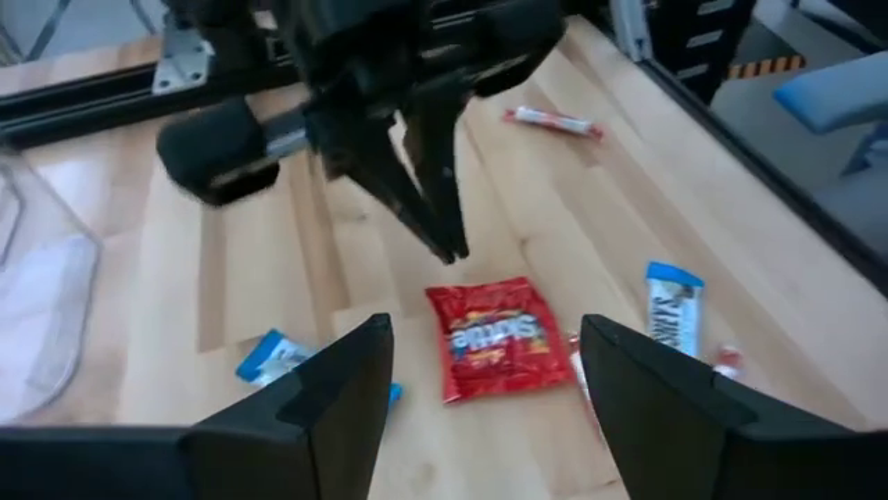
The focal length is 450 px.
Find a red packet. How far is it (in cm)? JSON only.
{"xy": [504, 353], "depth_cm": 25.4}
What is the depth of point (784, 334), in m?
0.254
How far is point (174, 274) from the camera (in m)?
0.317
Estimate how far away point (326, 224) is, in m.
0.333
